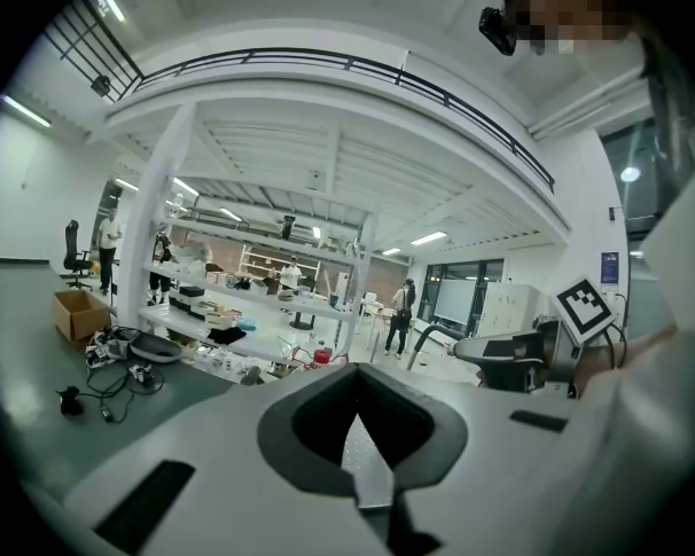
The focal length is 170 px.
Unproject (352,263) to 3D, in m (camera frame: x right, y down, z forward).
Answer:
(0.038, -0.109, 1.264)

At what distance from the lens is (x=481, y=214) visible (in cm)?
244.2

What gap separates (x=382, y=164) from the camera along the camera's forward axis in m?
2.05

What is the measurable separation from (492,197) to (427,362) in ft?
10.22

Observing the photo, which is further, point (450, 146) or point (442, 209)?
point (442, 209)

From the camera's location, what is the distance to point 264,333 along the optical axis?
5.046ft

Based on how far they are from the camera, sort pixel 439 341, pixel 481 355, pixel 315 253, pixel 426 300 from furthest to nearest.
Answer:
pixel 426 300, pixel 439 341, pixel 315 253, pixel 481 355

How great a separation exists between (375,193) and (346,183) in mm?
518

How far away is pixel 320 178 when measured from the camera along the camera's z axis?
2.68 m

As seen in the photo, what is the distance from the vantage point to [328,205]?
141.4 cm

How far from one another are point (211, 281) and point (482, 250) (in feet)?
16.22

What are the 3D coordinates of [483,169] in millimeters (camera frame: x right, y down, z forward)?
(1351, -1103, 1284)

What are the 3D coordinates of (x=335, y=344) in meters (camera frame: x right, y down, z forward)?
(-0.130, 0.706, 1.769)

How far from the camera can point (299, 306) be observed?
1213 mm

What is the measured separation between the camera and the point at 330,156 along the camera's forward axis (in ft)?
6.12

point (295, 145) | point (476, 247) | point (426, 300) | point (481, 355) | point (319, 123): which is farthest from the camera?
point (426, 300)

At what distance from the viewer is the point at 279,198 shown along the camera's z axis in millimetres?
1482

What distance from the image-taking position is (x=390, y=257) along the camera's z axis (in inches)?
212.57

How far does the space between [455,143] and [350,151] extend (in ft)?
4.15

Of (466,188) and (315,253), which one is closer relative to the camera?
(315,253)

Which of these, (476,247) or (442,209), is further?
(476,247)

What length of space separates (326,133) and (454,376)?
4.21 metres

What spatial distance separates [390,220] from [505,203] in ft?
7.68
